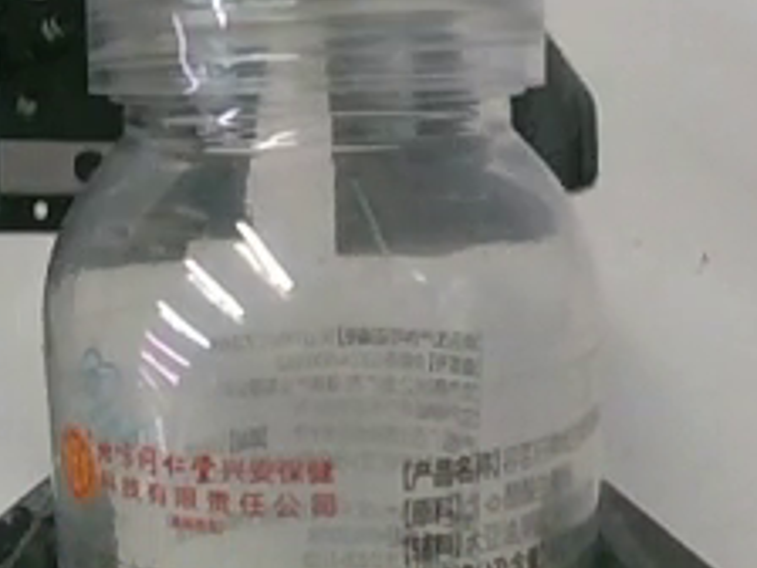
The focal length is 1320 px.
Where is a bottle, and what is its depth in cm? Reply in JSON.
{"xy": [326, 319], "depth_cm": 9.7}
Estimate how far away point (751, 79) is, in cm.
55.8
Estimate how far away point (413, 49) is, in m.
0.099
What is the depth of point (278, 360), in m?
0.097
